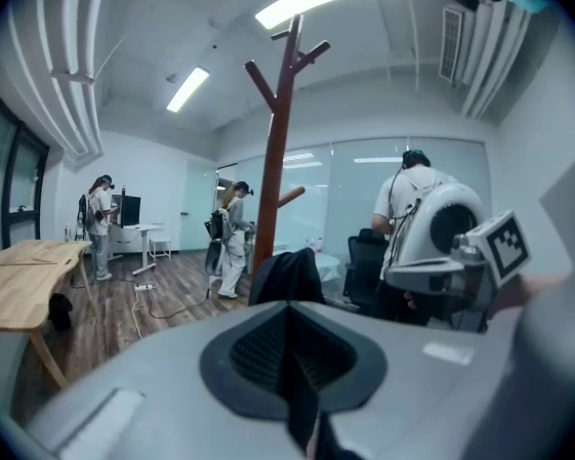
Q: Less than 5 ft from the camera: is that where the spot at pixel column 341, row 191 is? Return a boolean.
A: false
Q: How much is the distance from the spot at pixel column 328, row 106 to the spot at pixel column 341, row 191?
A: approx 5.4 ft
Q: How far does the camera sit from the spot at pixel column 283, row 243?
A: The camera is 8.3 ft from the spot at pixel column 283, row 243.
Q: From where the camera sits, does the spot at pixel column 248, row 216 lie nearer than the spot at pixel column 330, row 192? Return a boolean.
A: false
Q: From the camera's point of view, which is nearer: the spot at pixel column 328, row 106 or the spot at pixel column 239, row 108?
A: The spot at pixel column 328, row 106, I think.
